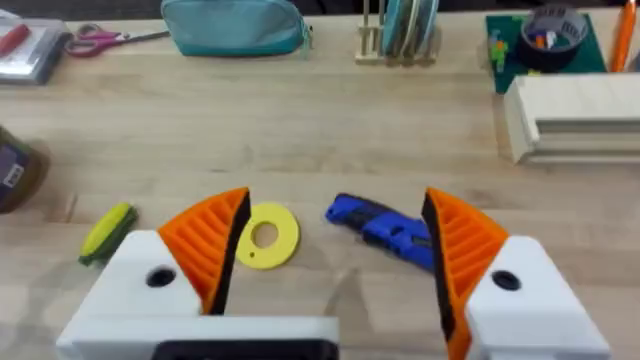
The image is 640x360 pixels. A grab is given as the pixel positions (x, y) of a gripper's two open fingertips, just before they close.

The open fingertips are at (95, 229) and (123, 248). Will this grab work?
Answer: Yes

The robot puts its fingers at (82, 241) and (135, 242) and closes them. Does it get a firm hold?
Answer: Yes

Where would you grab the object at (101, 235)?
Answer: [[82, 243], [139, 232]]

